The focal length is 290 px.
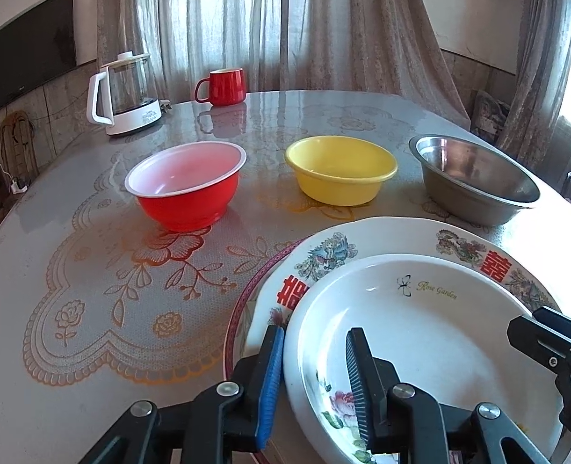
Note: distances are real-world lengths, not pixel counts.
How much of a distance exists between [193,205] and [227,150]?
3.43 inches

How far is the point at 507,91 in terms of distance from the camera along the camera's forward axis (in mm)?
1819

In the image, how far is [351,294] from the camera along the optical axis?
0.153 metres

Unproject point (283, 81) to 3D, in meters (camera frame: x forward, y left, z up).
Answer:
(1.657, 0.031, 0.965)

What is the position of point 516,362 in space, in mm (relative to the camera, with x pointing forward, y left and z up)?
(112, -132, -73)

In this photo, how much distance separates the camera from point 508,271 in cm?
15.9

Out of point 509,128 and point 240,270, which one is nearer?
point 240,270

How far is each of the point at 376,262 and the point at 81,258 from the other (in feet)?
0.878

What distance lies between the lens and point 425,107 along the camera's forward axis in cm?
162.3

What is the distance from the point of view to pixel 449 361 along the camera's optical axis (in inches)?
5.27

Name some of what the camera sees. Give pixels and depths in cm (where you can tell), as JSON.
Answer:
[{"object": "white kettle", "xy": [126, 94], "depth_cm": 48.7}, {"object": "red-rimmed plate", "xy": [241, 307], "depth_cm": 15.5}, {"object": "red bowl", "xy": [185, 185]}, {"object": "yellow bowl", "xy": [342, 169], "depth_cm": 33.3}, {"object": "lace-patterned tablecloth", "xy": [82, 307]}, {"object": "white rose plate", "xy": [428, 344], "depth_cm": 14.3}]

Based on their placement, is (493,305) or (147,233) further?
(147,233)

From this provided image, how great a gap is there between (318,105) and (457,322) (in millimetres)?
594

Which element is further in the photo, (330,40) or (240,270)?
(330,40)

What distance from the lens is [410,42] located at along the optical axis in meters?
1.447

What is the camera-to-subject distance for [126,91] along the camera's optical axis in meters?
0.483

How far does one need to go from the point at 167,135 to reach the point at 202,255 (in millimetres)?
362

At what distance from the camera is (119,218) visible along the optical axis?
11.10 inches
